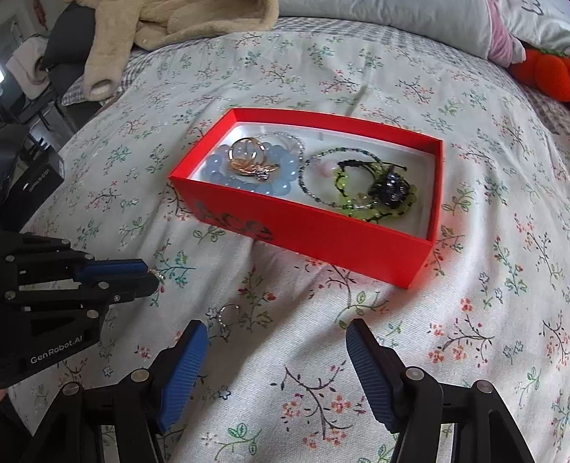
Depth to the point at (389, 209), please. 14.5 cm
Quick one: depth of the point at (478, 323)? 13.8 cm
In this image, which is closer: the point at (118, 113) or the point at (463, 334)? the point at (463, 334)
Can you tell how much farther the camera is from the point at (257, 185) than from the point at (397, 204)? 3.1 cm
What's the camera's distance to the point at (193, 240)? 20.5 cm
